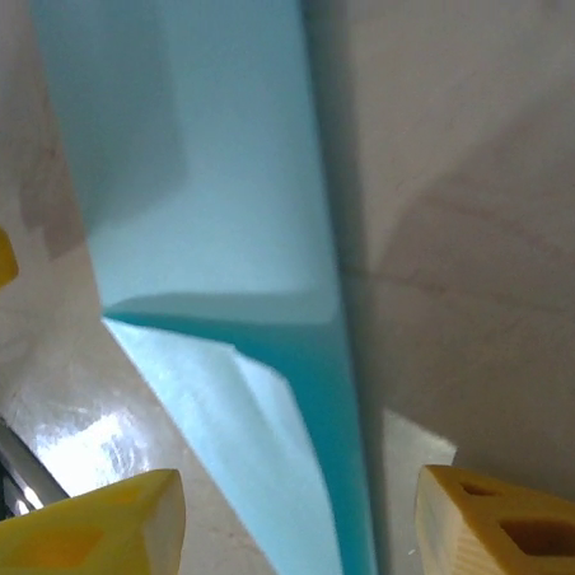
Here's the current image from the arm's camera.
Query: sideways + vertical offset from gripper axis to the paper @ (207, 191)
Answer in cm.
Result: Left by 2.2 centimetres and up by 4.3 centimetres.
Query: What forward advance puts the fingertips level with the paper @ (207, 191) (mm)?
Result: 57 millimetres.
